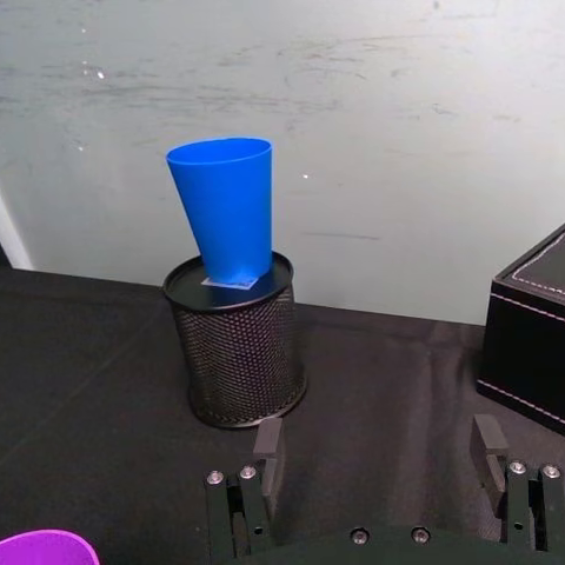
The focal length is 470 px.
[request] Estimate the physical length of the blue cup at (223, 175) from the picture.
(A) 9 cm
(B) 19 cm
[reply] A
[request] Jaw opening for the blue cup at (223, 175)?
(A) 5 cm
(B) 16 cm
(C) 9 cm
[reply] A
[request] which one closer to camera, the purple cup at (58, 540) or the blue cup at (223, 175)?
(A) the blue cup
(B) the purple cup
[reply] B
